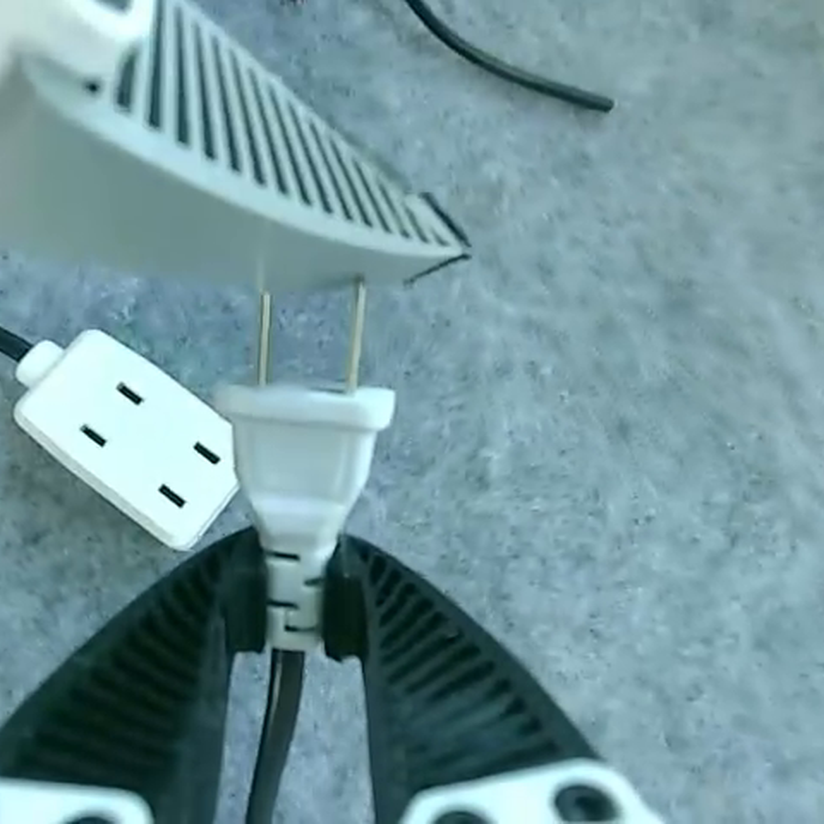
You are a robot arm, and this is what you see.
* **the white outlet socket measured length:** 5.8 cm.
* **spatial distance the counter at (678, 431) to the white two-prong plug at (302, 454):** 13.2 cm.
* **the white outlet socket span across:** 2.9 cm.
